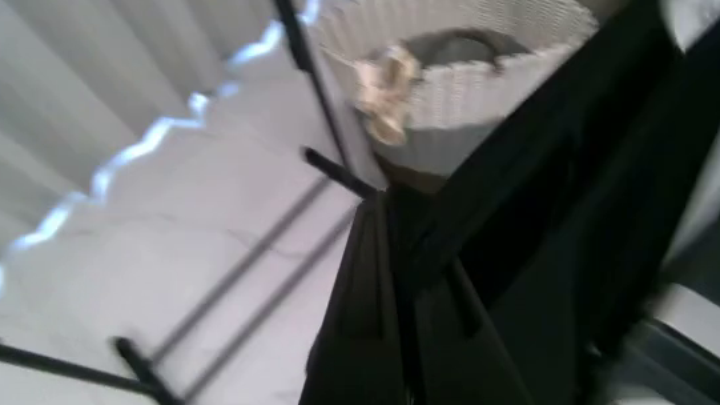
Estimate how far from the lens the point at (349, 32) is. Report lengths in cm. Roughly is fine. 98
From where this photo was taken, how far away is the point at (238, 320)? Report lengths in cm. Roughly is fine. 106
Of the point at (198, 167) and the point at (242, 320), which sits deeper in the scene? point at (198, 167)
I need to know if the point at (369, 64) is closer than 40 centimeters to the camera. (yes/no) no
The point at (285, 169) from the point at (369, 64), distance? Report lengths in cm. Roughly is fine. 59
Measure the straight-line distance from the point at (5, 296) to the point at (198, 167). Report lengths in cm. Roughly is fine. 66
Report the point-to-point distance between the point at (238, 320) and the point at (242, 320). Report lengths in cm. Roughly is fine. 1
